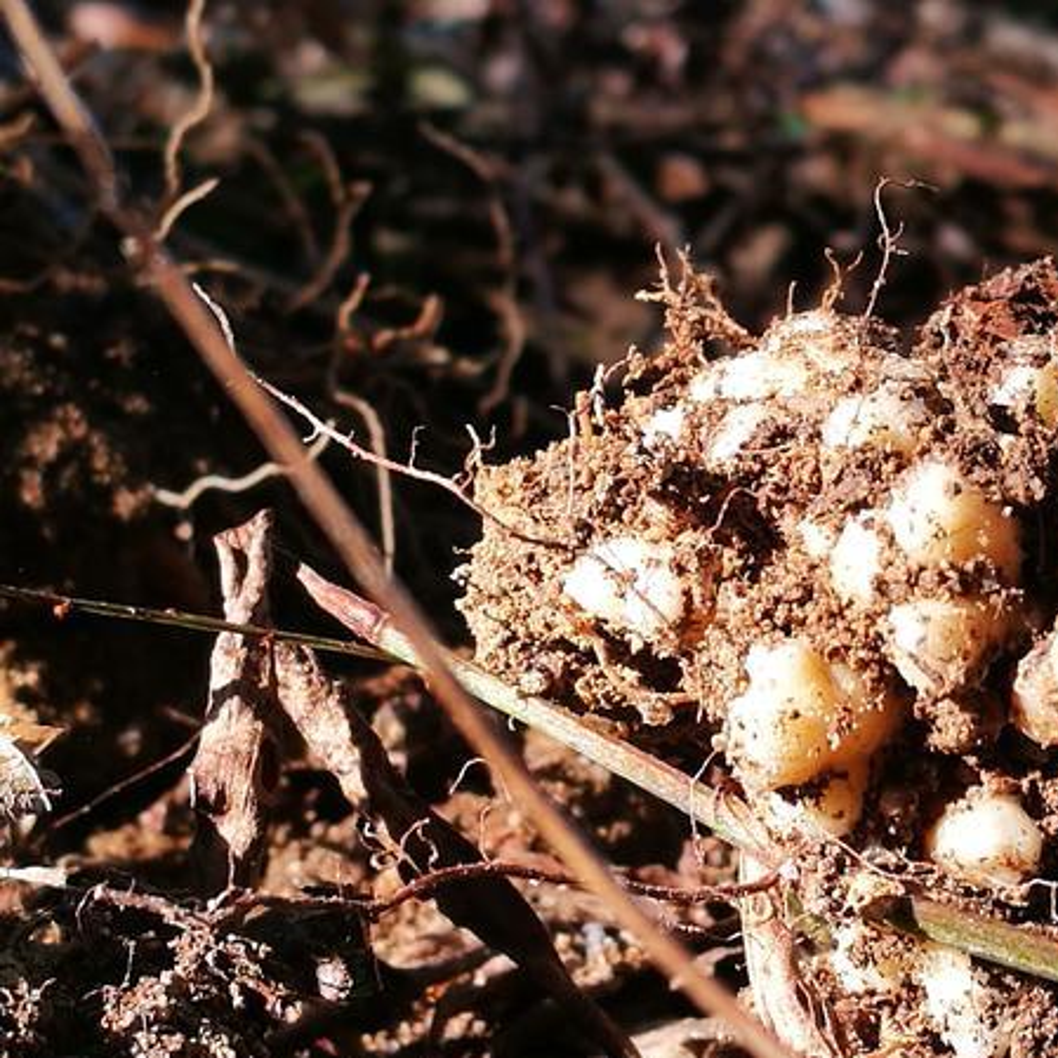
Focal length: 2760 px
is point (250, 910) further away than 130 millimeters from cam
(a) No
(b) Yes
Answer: (b)
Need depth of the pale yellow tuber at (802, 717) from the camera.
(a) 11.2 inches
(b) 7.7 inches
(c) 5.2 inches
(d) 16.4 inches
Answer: (a)
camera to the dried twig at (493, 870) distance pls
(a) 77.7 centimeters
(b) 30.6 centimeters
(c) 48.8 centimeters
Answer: (b)
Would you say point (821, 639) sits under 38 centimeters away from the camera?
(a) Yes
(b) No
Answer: (a)
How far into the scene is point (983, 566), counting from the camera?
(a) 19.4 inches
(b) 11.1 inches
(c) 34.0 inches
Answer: (b)
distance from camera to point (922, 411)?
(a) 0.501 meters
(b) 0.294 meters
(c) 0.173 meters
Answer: (b)
